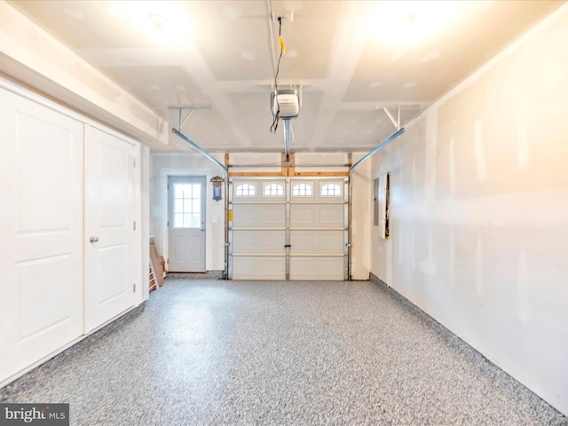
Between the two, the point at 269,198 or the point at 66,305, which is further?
the point at 269,198

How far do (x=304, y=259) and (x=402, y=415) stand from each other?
3365 mm

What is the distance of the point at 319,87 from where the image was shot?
7.70ft

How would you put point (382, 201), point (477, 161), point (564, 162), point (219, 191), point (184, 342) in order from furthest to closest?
point (219, 191), point (382, 201), point (184, 342), point (477, 161), point (564, 162)

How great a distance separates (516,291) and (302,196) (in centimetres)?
354

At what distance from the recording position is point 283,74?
7.01ft

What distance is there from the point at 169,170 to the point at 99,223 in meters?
2.57

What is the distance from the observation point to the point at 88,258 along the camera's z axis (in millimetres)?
2379

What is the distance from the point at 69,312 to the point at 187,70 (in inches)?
91.2

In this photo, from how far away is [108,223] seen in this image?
264 cm

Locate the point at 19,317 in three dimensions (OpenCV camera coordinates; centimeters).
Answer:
(-189, 74, 179)

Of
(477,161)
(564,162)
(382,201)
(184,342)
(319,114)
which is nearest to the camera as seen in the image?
(564,162)

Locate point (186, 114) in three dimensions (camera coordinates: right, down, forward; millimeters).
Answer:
(-1192, -1203, 3078)

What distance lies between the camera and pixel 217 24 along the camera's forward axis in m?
1.56

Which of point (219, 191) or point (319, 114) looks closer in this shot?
point (319, 114)

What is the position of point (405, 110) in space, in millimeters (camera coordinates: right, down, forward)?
(1392, -1178, 2885)

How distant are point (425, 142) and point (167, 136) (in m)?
3.22

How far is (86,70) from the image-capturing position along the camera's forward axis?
204 centimetres

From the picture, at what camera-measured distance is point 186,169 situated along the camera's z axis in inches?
192

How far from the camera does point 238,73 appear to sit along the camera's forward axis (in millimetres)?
2105

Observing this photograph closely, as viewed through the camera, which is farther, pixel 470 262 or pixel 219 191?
pixel 219 191

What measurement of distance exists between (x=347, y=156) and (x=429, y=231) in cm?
255

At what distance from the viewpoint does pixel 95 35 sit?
1692mm
